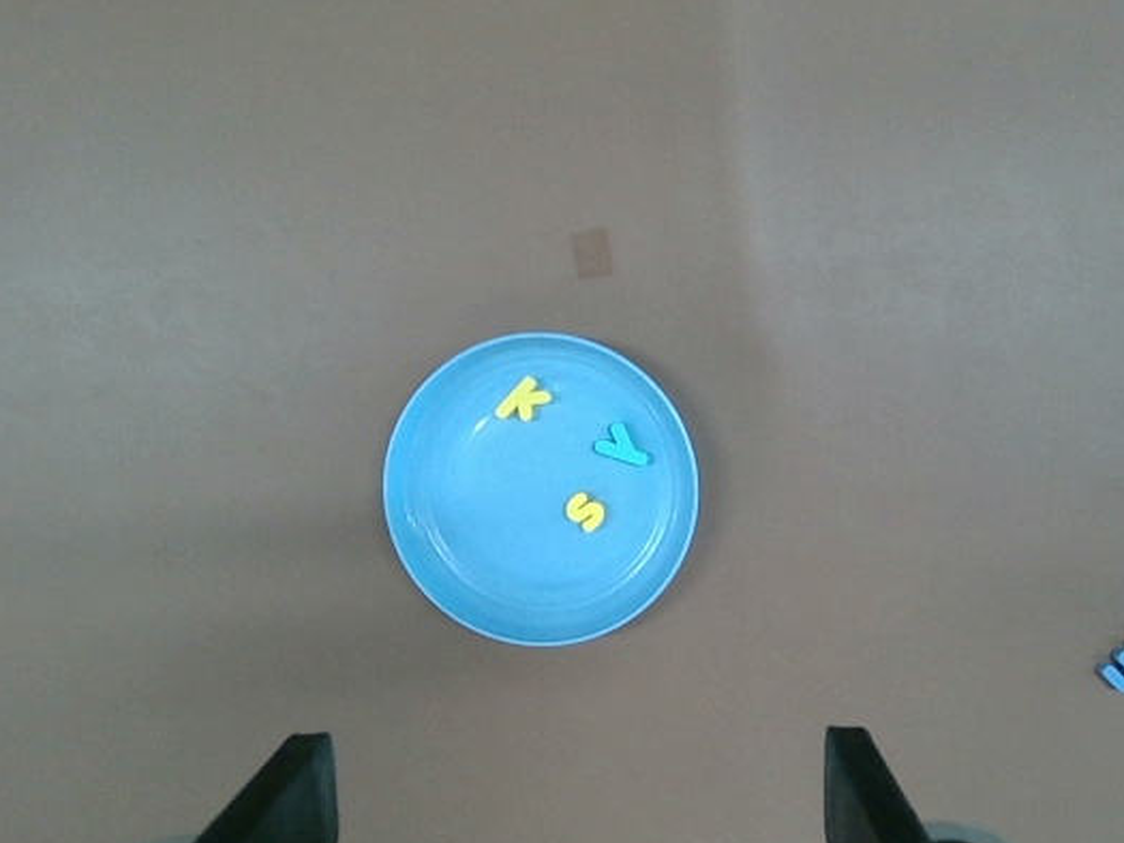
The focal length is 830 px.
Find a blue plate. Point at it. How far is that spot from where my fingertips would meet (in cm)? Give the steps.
Where the fingertips would meet: pixel (584, 746), depth ≈ 16.4 cm
Blue plate: pixel (461, 555), depth ≈ 54.0 cm
Ahead = object depth − fingertip depth = 54.0 − 16.4 = 37.6 cm
Right of the fingertips ≈ -10.3 cm
Down from the fingertips ≈ 1.7 cm
Straight-line distance = √(ahead² + right² + down²) = √(37.6² + (-10.3)² + 1.7²) = 39.0 cm
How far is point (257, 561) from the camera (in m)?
0.553
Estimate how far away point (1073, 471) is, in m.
0.532
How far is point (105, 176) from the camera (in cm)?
53.7
